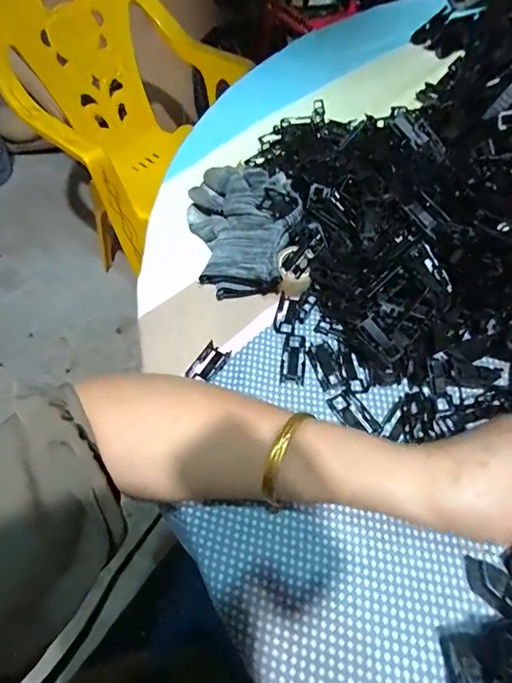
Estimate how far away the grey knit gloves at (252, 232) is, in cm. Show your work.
Opposite edges: (243, 165), (243, 297)
Actual size ≈ 12.3 cm
Size in the image = 297 − 165 = 132 px
Focal length ≈ 410 px
Depth = focal length × actual size / size in the image = 410 × 12.3 / 132 = 38.2 cm
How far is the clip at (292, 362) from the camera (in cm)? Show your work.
Opposite edges: (296, 334), (291, 382)
Actual size ≈ 3.8 cm
Size in the image = √((296 − 291)² + (382 − 334)²) = 48 px
Depth = focal length × actual size / size in the image = 410 × 3.8 / 48 = 32.5 cm
